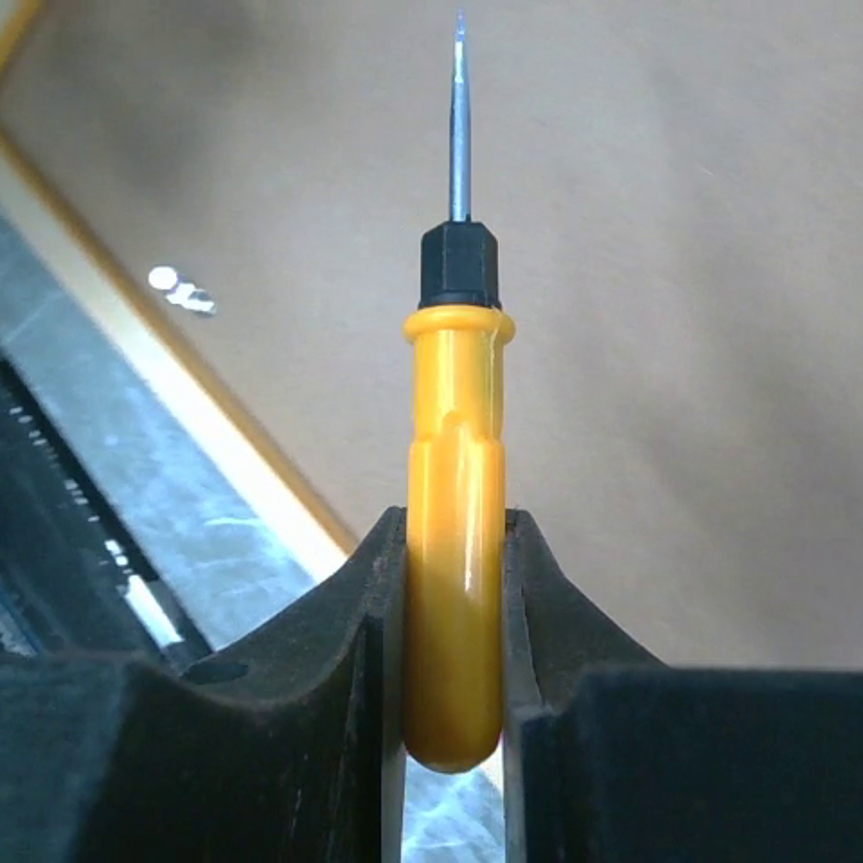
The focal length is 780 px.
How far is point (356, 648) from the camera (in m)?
0.08
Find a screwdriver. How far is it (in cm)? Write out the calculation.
Location: (459, 331)
Edge pixels: (414, 392), (502, 392)
Size in pixels = 502 - 414 = 88 px
Actual size ≈ 1.5 cm
Depth = focal length * actual size / size in pixels = 780 * 1.5 / 88 = 13.3 cm
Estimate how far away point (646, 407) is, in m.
0.23
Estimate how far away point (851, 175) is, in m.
0.20
